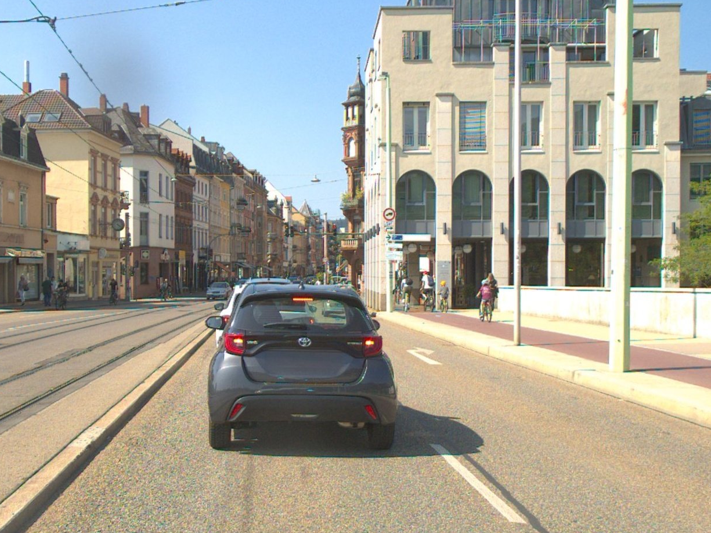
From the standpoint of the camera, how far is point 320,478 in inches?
305

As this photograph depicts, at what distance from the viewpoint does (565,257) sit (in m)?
48.1

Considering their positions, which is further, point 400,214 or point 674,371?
point 400,214

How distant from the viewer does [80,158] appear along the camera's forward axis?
222 ft

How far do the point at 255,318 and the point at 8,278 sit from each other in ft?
162

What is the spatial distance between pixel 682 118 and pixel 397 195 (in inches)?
599

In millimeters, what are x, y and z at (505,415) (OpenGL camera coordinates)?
(1761, -1684, -11212)

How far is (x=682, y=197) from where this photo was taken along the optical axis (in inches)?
1952

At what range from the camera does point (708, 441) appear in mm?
9762

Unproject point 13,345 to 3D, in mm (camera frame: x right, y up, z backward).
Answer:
(-7905, -1752, -21189)

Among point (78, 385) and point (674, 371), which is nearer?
point (78, 385)

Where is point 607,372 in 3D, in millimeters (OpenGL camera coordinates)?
(3862, -1552, -14704)

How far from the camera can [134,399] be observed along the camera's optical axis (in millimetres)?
11101

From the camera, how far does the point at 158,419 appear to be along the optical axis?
33.5 ft

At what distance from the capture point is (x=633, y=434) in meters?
10.2

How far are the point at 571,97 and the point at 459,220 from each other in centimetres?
805

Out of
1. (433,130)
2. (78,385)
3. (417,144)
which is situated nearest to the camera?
(78,385)

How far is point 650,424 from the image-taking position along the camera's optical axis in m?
10.7

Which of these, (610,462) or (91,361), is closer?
(610,462)

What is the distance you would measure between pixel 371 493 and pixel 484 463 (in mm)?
1563

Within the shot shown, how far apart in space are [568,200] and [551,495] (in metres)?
42.9

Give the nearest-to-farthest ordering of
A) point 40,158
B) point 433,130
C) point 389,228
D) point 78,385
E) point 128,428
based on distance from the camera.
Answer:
1. point 128,428
2. point 78,385
3. point 389,228
4. point 433,130
5. point 40,158

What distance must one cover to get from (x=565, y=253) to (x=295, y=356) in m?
41.3
